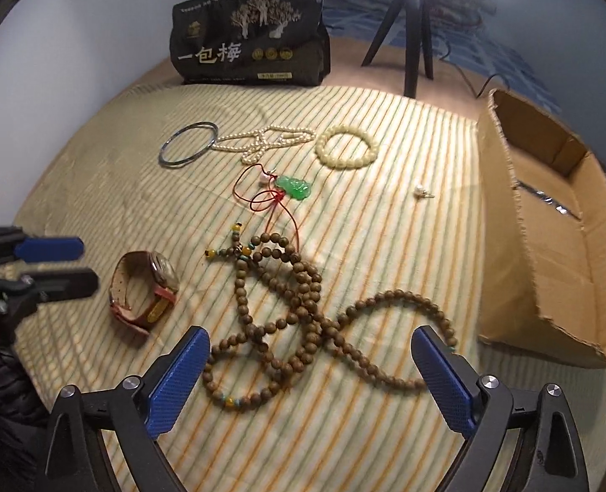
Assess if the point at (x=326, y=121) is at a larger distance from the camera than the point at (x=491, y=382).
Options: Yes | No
Yes
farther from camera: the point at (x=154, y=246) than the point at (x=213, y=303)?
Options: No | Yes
Yes
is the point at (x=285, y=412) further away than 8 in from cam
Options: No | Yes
No
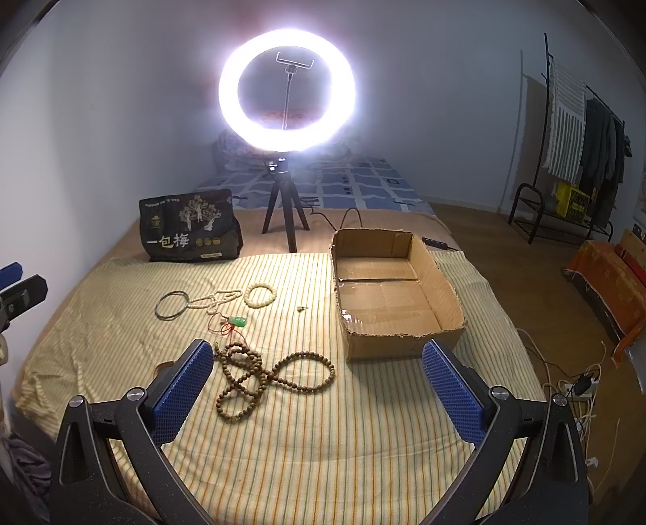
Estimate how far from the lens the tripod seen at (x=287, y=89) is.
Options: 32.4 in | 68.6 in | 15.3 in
15.3 in
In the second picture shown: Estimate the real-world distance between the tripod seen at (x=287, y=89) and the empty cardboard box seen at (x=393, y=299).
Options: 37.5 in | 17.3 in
17.3 in
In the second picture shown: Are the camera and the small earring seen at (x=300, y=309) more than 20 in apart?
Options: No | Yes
No
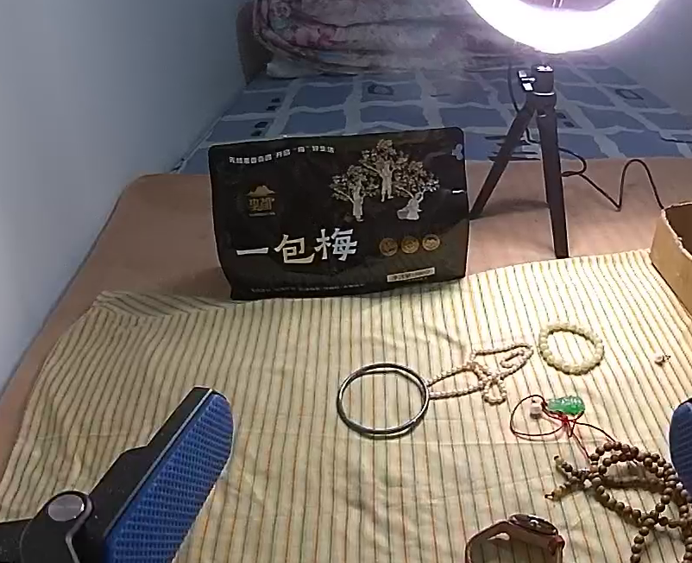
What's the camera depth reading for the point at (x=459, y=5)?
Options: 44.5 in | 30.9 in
44.5 in
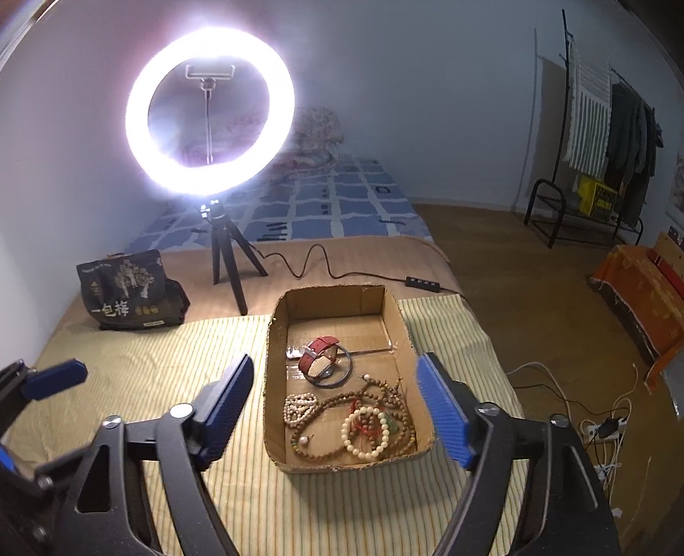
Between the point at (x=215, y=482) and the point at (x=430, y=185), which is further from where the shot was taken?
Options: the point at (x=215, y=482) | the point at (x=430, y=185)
the point at (x=430, y=185)
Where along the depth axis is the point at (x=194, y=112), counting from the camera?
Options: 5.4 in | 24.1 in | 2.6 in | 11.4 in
11.4 in
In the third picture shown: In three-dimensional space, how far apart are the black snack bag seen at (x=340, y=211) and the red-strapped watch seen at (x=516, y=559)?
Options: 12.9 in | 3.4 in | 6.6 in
12.9 in
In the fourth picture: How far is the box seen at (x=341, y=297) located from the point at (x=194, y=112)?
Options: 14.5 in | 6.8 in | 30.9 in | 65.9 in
14.5 in
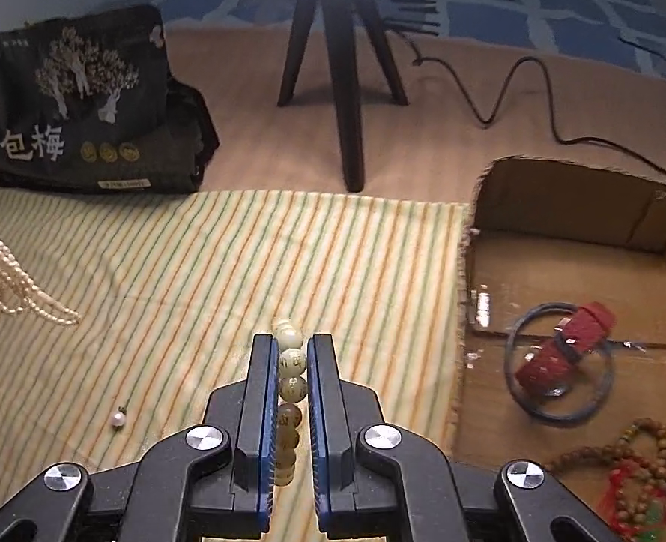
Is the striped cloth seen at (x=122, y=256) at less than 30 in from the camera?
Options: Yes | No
Yes
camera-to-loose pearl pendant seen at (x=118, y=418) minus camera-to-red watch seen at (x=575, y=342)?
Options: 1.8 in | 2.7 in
1.8 in
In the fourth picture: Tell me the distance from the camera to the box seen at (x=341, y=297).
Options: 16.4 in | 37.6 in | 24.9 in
16.4 in
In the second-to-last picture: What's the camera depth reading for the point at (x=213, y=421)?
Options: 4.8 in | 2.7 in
2.7 in
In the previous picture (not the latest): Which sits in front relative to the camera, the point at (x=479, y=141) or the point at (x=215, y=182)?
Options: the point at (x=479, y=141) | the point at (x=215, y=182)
the point at (x=215, y=182)
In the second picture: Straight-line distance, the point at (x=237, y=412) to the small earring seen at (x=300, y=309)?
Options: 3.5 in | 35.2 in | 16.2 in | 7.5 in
7.5 in
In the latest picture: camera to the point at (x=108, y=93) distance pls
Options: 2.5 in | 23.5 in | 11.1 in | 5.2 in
11.1 in
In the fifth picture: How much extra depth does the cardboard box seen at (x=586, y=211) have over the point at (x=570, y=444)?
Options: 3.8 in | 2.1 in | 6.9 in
2.1 in
